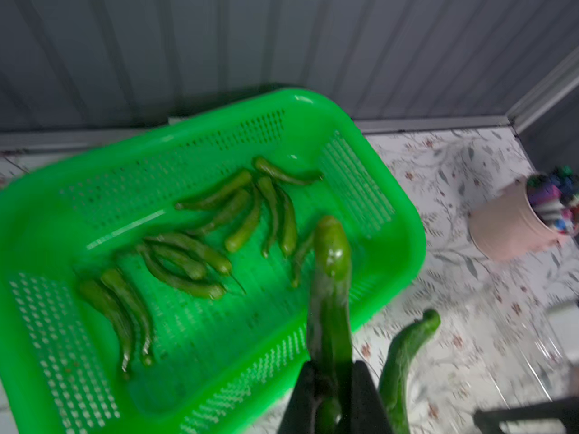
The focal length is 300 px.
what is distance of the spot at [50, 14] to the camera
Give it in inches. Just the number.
11.9

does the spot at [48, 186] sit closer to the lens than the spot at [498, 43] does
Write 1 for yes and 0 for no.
1

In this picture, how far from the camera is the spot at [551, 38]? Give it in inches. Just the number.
17.7

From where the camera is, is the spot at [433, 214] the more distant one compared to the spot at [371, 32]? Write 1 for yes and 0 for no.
1

